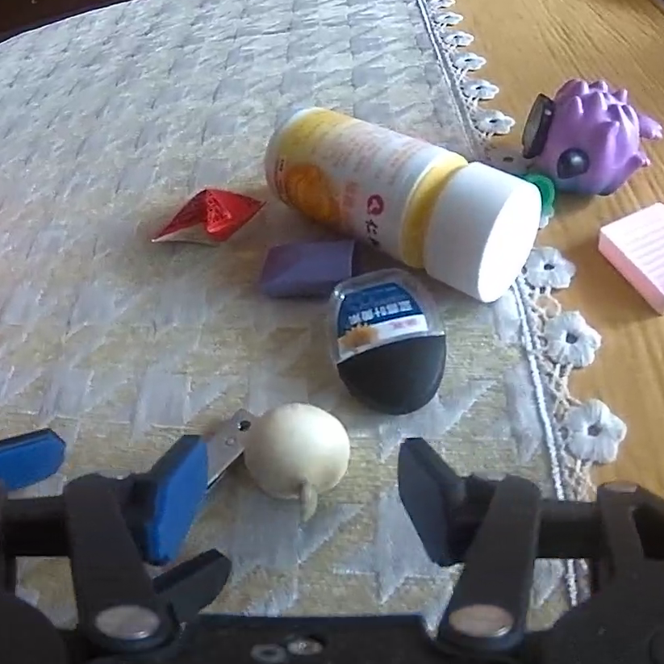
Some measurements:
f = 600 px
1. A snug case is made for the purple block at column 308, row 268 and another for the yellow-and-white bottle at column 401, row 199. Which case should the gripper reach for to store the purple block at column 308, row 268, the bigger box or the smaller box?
the smaller box
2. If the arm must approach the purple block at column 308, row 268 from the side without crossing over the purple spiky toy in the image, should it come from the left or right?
left
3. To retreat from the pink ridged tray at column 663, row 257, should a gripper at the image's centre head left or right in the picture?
left
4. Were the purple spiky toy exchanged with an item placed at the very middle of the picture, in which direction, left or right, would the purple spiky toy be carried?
left
